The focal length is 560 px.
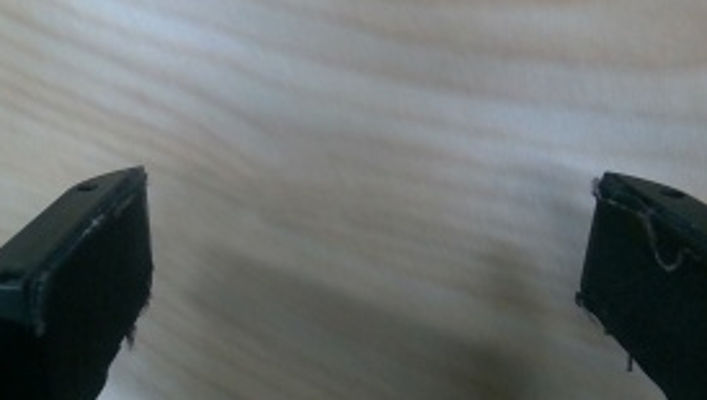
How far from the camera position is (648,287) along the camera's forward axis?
8.3 centimetres

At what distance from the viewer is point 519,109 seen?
0.415ft

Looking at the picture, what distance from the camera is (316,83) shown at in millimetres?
125

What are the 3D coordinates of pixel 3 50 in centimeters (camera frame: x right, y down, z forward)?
(-8.1, -3.5, 12.3)

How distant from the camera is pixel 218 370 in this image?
0.109 meters

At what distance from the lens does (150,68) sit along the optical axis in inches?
4.88

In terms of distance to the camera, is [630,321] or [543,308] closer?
[630,321]

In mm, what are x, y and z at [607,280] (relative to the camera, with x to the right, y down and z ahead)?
(40, 12, 92)

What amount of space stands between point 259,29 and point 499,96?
57 millimetres

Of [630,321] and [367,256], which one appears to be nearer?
[630,321]

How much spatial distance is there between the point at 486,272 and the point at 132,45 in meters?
0.093

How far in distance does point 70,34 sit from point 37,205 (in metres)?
0.041

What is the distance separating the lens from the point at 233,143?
12.1cm

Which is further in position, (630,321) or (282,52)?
(282,52)

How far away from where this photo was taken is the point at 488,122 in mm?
125

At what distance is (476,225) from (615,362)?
0.037 m

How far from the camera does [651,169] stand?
0.125 metres

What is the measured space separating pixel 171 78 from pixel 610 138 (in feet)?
0.322

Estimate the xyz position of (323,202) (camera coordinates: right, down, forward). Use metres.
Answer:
(-0.006, 0.000, 0.119)

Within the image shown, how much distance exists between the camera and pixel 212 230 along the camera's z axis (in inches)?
4.56

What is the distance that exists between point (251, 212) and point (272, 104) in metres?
0.025
